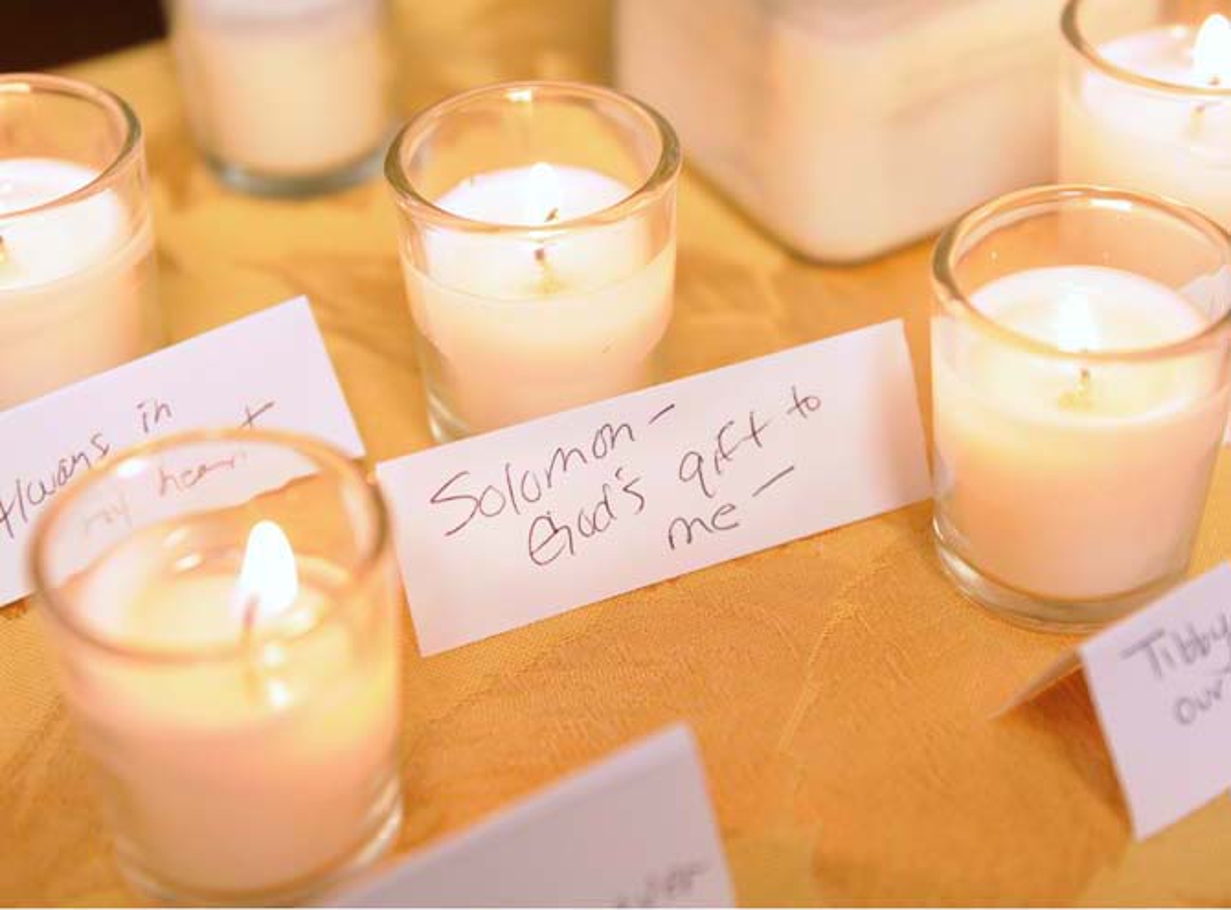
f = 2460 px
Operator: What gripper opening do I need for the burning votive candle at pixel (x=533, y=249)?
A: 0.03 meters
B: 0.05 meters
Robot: B
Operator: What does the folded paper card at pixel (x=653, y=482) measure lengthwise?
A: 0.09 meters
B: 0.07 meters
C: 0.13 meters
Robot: A
